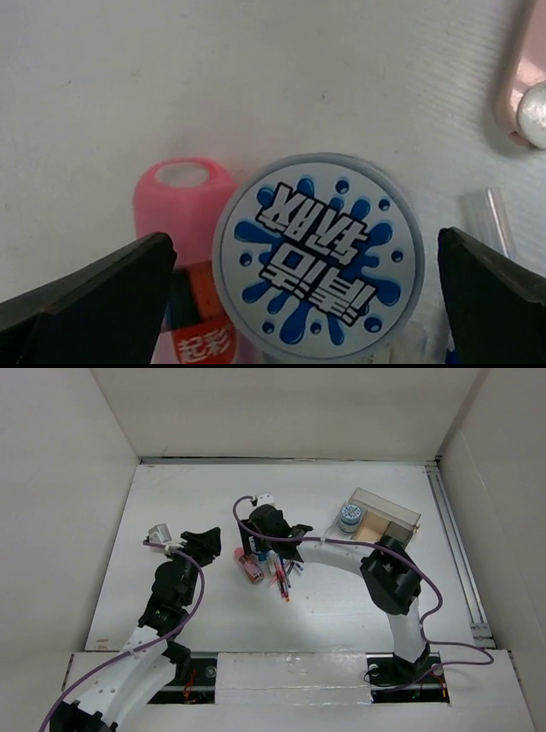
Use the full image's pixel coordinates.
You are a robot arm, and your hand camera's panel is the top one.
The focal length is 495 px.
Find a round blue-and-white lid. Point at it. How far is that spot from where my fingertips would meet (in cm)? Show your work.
Where the fingertips would meet: pixel (304, 240), depth: about 14.9 cm
Round blue-and-white lid: pixel (319, 260), depth: about 14.3 cm
Ahead = object depth - fingertip depth = 14.3 - 14.9 = -0.6 cm
Right of the fingertips: about 0.5 cm
Down from the fingertips: about 0.5 cm
Distance = sqrt(ahead^2 + right^2 + down^2) = sqrt((-0.6)^2 + 0.5^2 + 0.5^2) = 0.9 cm
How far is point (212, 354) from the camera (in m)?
0.174
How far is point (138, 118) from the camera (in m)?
0.226
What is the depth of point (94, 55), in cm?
22.9
